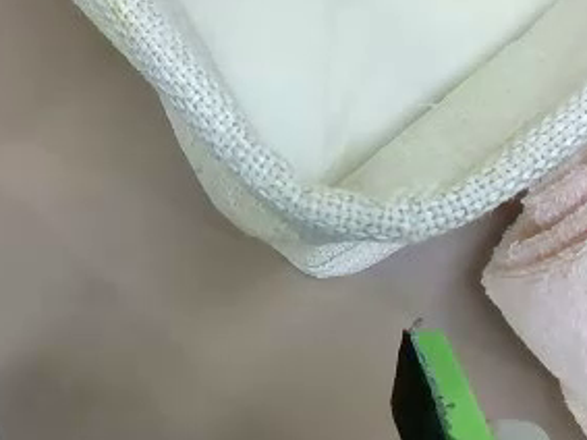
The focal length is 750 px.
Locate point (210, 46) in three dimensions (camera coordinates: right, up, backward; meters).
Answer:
(-0.027, 0.057, -0.242)

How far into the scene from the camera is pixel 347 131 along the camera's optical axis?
241 mm

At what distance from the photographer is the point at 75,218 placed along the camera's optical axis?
0.24 meters

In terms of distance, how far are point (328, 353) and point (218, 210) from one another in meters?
0.06

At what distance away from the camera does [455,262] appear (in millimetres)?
247

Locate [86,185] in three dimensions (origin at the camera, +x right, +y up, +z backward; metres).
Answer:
(-0.069, 0.011, -0.245)

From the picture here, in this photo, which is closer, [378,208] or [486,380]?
[378,208]

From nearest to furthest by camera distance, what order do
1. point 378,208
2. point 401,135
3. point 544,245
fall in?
point 378,208 → point 544,245 → point 401,135

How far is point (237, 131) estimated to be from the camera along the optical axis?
0.361ft

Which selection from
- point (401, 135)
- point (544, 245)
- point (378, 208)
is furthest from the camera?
point (401, 135)

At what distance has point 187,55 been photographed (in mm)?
112

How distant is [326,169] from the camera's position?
0.24m

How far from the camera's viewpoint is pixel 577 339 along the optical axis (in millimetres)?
190

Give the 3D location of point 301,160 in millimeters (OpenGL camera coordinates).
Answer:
(3, 19, -241)

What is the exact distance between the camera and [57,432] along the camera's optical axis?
0.24m

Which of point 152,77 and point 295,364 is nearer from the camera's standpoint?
point 152,77

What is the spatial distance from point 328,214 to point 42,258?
162 mm

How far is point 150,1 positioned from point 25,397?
176 mm

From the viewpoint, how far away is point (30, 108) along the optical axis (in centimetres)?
24.5

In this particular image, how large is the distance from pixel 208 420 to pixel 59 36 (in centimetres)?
14.1

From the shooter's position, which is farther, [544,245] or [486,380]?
[486,380]

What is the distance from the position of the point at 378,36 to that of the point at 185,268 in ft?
0.33

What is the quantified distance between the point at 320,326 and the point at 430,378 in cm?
12.1
